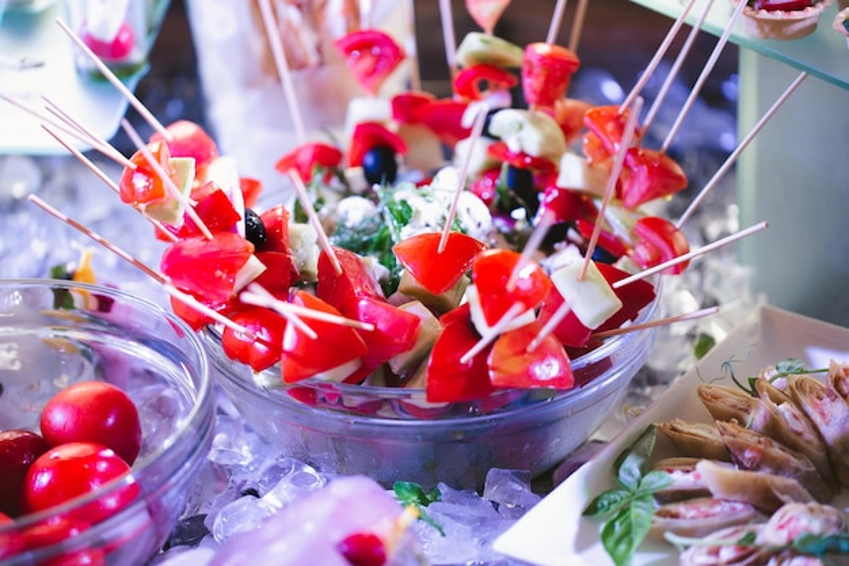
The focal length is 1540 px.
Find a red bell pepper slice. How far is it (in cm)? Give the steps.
Position in the image: (319, 348)
Edge pixels: (281, 371), (349, 326)
Size in pixels = sqrt((349 - 281)^2 + (371 - 326)^2) = 82 px
Actual size: about 3.7 cm
Distance = focal length * actual size / size in pixels = 1540 * 3.7 / 82 = 69.5 cm
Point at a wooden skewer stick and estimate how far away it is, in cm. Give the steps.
Position in the image: (143, 268)
Edge pixels: (29, 197), (254, 338)
Size in pixels = sqrt((254 - 29)^2 + (338 - 197)^2) = 266 px
Actual size: about 12.1 cm
Distance = focal length * actual size / size in pixels = 1540 * 12.1 / 266 = 70.1 cm
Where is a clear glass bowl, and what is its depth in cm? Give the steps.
Position in the image: (431, 432)
Edge pixels: (252, 424), (615, 407)
Size in pixels = sqrt((615 - 252)^2 + (424 - 407)^2) = 363 px
Actual size: about 17.8 cm
Distance = focal length * actual size / size in pixels = 1540 * 17.8 / 363 = 75.5 cm
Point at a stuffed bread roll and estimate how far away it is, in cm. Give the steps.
Position in the image: (752, 486)
Edge pixels: (696, 468), (813, 501)
Size in pixels = sqrt((813 - 696)^2 + (501 - 468)^2) = 122 px
Actual size: about 5.4 cm
Distance = focal length * actual size / size in pixels = 1540 * 5.4 / 122 = 68.2 cm
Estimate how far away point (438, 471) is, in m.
0.77
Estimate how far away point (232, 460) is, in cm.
81.2
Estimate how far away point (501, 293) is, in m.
0.70
